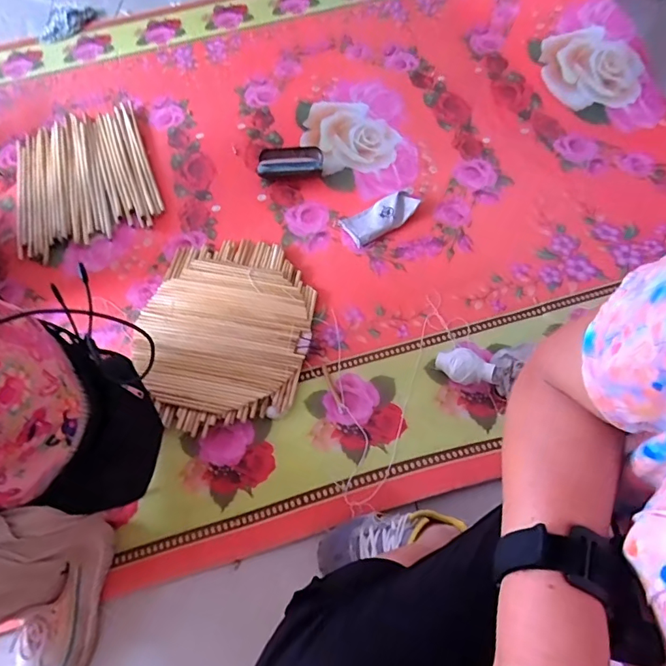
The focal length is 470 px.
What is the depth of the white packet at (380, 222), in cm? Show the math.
Edge pixels: (349, 236), (420, 199)
Actual span ≈ 18.0 cm
Apparent span = √((420 − 349)² + (236 − 199)²) = 80 px
Depth = focal length × actual span ÷ apparent span = 470 × 18.0 ÷ 80 = 105.8 cm
